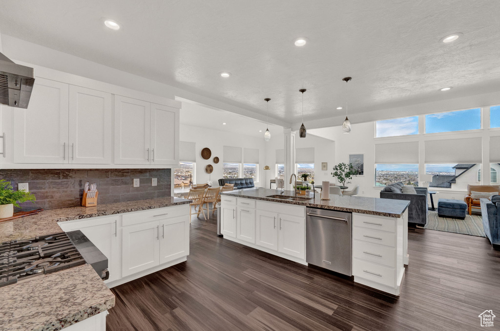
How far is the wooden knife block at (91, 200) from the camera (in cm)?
260.5
